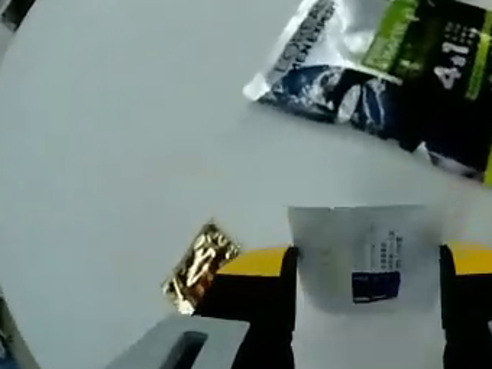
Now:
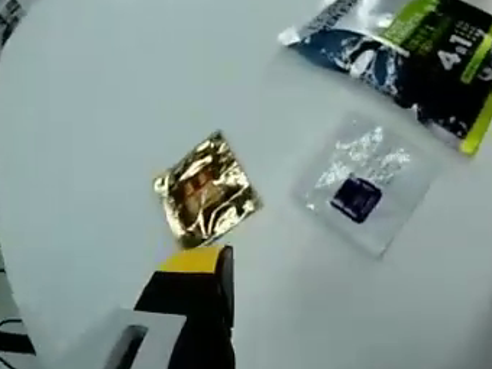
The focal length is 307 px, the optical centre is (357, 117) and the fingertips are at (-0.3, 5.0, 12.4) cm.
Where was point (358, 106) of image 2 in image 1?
[355, 156]
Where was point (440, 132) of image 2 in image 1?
[456, 167]
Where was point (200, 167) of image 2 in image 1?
[205, 265]
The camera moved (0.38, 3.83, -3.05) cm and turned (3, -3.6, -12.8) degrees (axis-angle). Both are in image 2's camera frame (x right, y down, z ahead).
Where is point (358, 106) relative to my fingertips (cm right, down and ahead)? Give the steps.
Same point in image 1: (355, 156)
Lens distortion: small
Without the rotation = (355, 156) rotated by (-3, 3.6, 12.8) degrees = (364, 173)
Parallax in y = 173 - 106 = 67 px
Pixels from centre = 173 - 117 = 56 px
Depth = (focal length * move down - pixels from centre * move ahead) / parallax = (307 * 3.83 - 56 * (-3.05)) / 67 = (1175.81 - (-170.8)) / 67 = 1346.61 / 67 = 20.1 cm
Right of the camera = (x - centre x) * depth / focal length = (358 - 357) * 20.1 / 307 = 0.1 cm
Down from the camera = (y - centre y) * depth / focal length = (106 - 117) * 20.1 / 307 = -0.7 cm
From the fingertips = (right, down, depth) - fingertips = (0.1, -0.7, 20.1) - (-0.3, 5.0, 12.4) = (0.4, -5.7, 7.7) cm
If I closed now, would that point be between the fingertips? no
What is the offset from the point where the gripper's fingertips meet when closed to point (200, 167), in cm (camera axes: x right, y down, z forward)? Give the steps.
Same point in image 1: (205, 265)
Lens distortion: too large to triangulate
Estimated depth: about 18.1 cm
Right of the camera: about -10.4 cm
Down from the camera: about 3.3 cm
From the fingertips = (right, down, depth) - fingertips = (-10.4, 3.3, 18.1) - (-0.3, 5.0, 12.4) = (-10.1, -1.7, 5.7) cm
If I closed now, would that point be between the fingertips? no
